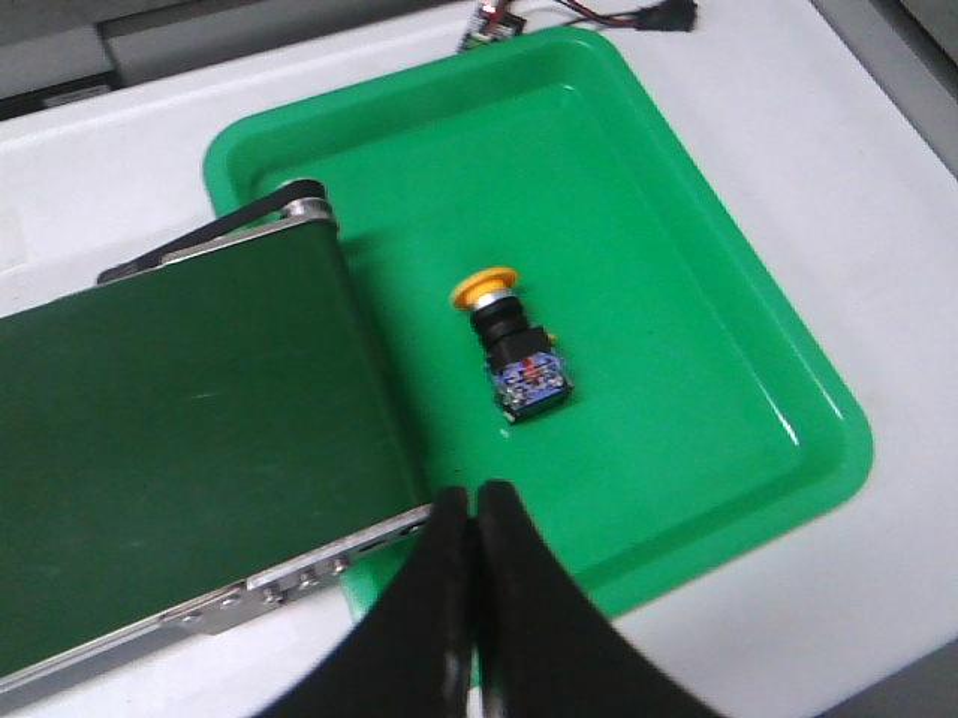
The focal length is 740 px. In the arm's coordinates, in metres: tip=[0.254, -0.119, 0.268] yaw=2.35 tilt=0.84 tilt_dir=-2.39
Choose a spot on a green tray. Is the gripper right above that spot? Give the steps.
Green tray: pixel (710, 430)
Spot straight below the gripper: (482, 666)
Gap right in the image ≈ 0.120 m
Gap up in the image ≈ 0.110 m
Image right, in the arm's axes = (cos(yaw), sin(yaw)) = (cos(2.35), sin(2.35)) = (-0.703, 0.711)
Image up, in the arm's axes = (-sin(yaw), cos(yaw)) = (-0.711, -0.703)
Move = gap right × image right + gap up × image up = 0.120 × (-0.703, 0.711) + 0.110 × (-0.711, -0.703) = (-0.163, 0.008) m
Target = tip + move = (0.254, -0.119) + (-0.163, 0.008) = (0.091, -0.111) m
Distance to move = √((-0.163)² + 0.008²) = 0.163 m
Lined up (within 0.02 m)? 0.163 ≥ 0.02, so no
